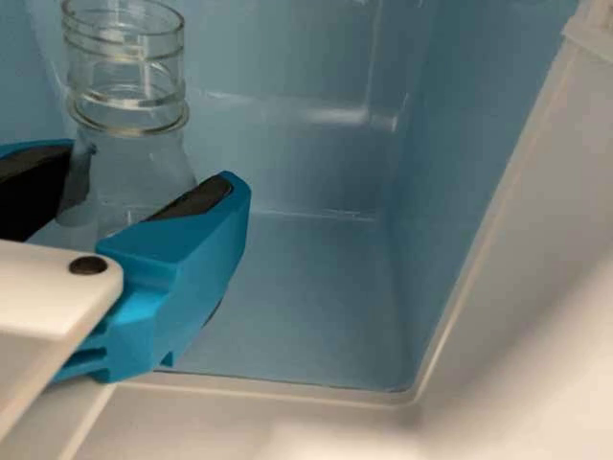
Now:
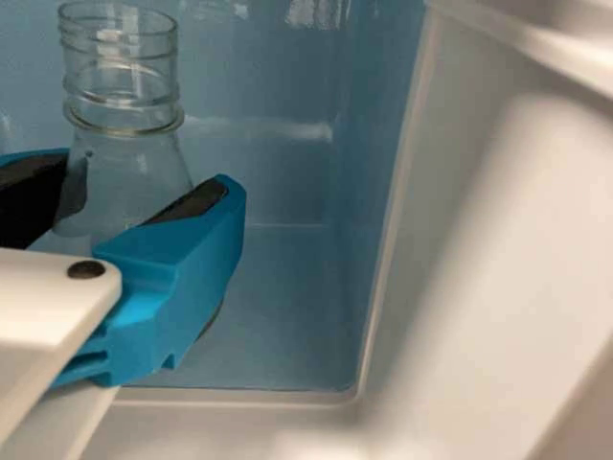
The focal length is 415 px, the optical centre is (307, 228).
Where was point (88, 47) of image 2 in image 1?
moved
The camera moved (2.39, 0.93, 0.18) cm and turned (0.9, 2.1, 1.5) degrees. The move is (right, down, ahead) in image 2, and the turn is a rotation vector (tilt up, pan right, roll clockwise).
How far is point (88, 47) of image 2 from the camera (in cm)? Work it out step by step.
Match in image 1: it moved, so can't triangulate
Depth by eye ~ 9.0 cm
